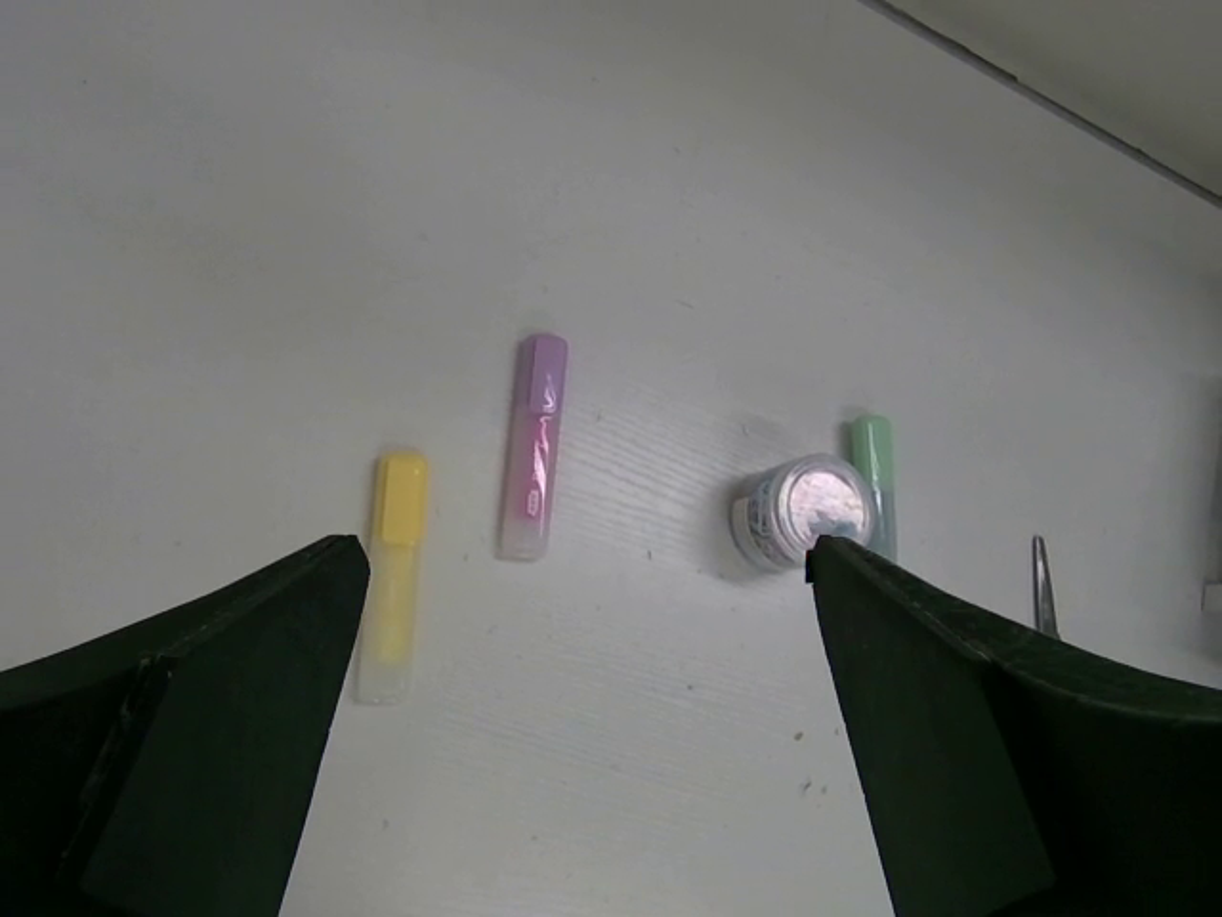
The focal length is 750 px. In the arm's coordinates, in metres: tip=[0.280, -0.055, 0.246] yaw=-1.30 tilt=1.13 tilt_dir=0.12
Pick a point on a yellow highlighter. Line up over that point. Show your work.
Yellow highlighter: pixel (401, 501)
Going straight down, the gripper lands at: (464, 602)
Offset right in the picture ≈ -0.032 m
Offset up in the picture ≈ 0.047 m
Picture right, in the arm's axes = (cos(yaw), sin(yaw)) = (cos(-1.30), sin(-1.30)) = (0.267, -0.964)
Picture up, in the arm's axes = (-sin(yaw), cos(yaw)) = (0.964, 0.267)
Move = offset right × picture right + offset up × picture up = -0.032 × (0.267, -0.964) + 0.047 × (0.964, 0.267) = (0.037, 0.043) m
Target = tip + move = (0.280, -0.055) + (0.037, 0.043) = (0.317, -0.012) m
Length of the move = √(0.037² + 0.043²) = 0.057 m
Already lined up (within 0.02 m)? 0.057 ≥ 0.02, so no
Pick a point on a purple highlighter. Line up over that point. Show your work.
Purple highlighter: pixel (545, 352)
Going straight down, the gripper lands at: (464, 602)
Offset right in the picture ≈ 0.036 m
Offset up in the picture ≈ 0.129 m
Picture right, in the arm's axes = (cos(yaw), sin(yaw)) = (cos(-1.30), sin(-1.30)) = (0.267, -0.964)
Picture up, in the arm's axes = (-sin(yaw), cos(yaw)) = (0.964, 0.267)
Move = offset right × picture right + offset up × picture up = 0.036 × (0.267, -0.964) + 0.129 × (0.964, 0.267) = (0.134, 0.000) m
Target = tip + move = (0.280, -0.055) + (0.134, 0.000) = (0.414, -0.055) m
Length of the move = √(0.134² + 0.000²) = 0.134 m
Already lined up (within 0.02 m)? 0.134 ≥ 0.02, so no
